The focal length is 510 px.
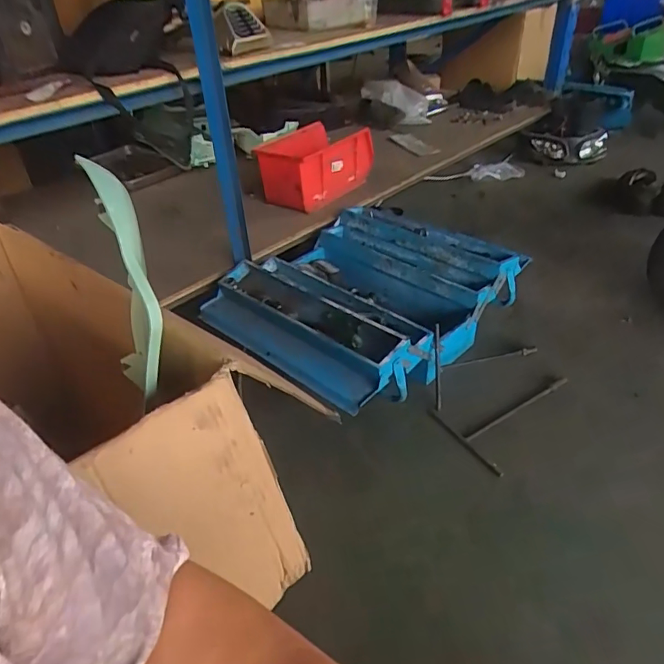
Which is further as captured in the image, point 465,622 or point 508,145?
point 508,145

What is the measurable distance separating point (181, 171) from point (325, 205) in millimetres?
476

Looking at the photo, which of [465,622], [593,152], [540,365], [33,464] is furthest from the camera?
[593,152]

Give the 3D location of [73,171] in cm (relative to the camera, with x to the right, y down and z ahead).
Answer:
(-82.2, -51.1, 161.4)

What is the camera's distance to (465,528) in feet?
2.583

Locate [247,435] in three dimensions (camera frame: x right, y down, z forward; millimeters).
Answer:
(-81, 98, 480)

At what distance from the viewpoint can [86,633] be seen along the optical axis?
0.233 metres

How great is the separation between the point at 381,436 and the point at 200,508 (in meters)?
0.572

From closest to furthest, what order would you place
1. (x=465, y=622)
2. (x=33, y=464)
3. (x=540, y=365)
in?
1. (x=33, y=464)
2. (x=465, y=622)
3. (x=540, y=365)

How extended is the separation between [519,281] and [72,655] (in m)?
1.255

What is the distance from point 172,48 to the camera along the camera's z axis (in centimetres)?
106.3

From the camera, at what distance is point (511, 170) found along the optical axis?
1939mm

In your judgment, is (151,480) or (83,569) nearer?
(83,569)

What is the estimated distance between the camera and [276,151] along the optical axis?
4.706 feet

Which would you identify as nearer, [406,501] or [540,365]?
[406,501]

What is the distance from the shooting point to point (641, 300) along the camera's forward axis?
1.207 metres

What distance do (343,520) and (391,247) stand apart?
747 mm

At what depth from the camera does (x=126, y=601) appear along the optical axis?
0.259 metres

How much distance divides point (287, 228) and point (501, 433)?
0.742 meters

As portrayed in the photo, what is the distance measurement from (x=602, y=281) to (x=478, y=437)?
610 millimetres

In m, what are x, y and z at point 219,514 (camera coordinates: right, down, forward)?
(-0.103, 0.166, 0.462)

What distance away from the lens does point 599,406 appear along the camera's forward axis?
1.001m

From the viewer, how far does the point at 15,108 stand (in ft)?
2.557
